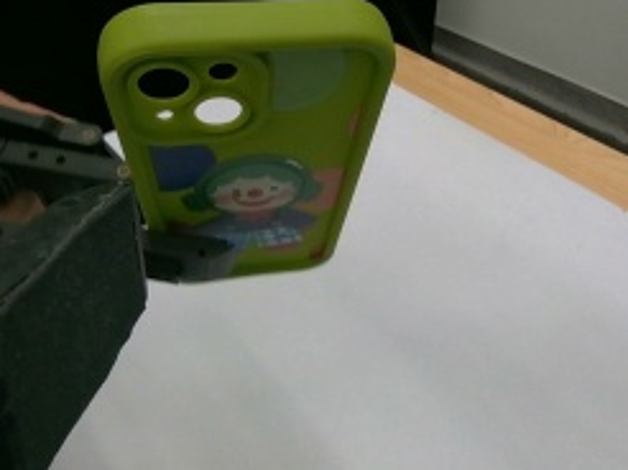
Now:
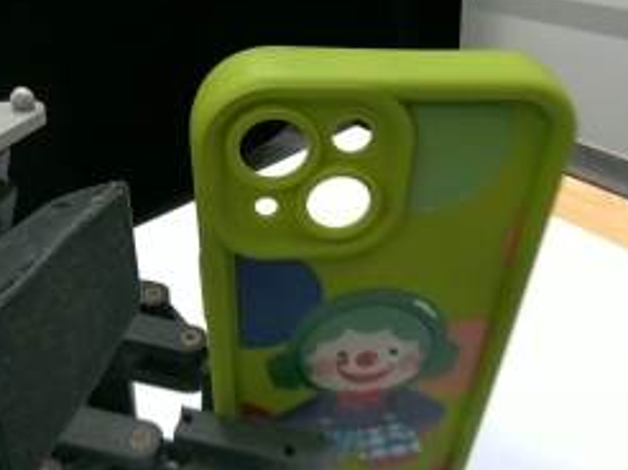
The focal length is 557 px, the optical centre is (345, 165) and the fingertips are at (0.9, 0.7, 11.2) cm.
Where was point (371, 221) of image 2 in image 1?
[245, 120]
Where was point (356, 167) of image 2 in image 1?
[229, 90]
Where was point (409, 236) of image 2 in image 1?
[276, 125]
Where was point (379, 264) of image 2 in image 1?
[255, 141]
